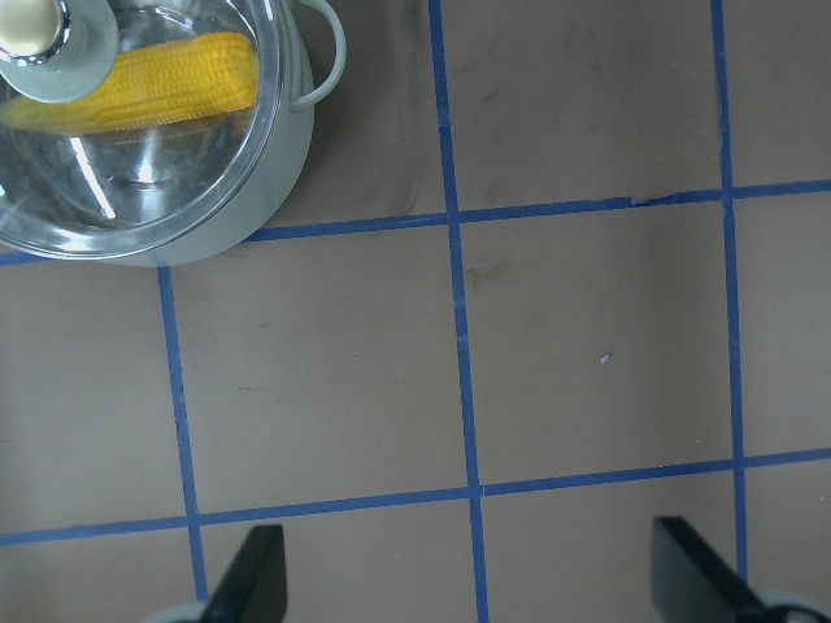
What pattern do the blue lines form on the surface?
A grid pattern.
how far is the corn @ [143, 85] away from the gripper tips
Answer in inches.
14.6 inches.
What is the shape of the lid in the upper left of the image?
The lid is round.
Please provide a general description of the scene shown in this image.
The image shows a brownish-grey surface divided by blue lines, viewed from above. A pale pot with a transparent lid stands in the upper left corner, and a yellow ear of corn is visible through the lid. Two dark gripper fingers appear along the bottom edge.
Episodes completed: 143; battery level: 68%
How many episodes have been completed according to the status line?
143 episodes.
